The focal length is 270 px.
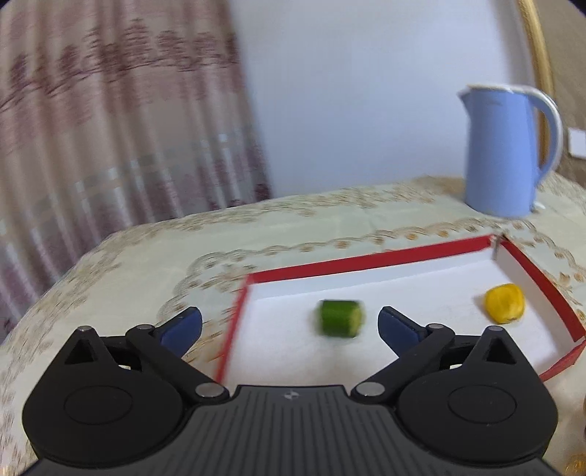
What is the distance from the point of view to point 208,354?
0.248m

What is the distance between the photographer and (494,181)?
366 millimetres

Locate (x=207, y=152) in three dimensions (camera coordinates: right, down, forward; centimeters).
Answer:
(-36.1, -39.2, 111.0)

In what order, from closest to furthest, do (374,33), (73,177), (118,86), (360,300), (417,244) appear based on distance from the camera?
(360,300) → (417,244) → (73,177) → (118,86) → (374,33)

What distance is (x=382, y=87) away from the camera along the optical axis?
0.936 m

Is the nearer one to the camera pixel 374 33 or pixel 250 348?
pixel 250 348

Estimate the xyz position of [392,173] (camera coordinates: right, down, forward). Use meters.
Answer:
(0.440, -0.303, 1.107)

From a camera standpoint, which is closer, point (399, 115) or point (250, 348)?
point (250, 348)

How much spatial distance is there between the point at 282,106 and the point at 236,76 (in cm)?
28.2

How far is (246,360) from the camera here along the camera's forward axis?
0.234m

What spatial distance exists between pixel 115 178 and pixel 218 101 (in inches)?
23.53

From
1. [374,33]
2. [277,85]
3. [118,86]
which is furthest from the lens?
[277,85]

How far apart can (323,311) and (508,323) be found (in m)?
0.186

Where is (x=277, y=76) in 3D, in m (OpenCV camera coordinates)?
(-0.060, -0.758, 1.082)

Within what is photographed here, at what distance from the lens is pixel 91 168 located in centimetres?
69.8

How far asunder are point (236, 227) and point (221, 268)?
0.146 m

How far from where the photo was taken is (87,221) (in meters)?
0.726

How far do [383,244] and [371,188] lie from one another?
0.263 meters

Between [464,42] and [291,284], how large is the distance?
3.466ft

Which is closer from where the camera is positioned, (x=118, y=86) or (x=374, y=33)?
(x=118, y=86)

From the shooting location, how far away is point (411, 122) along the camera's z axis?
0.963m

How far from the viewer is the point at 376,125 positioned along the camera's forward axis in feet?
3.389

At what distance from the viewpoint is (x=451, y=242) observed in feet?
0.916
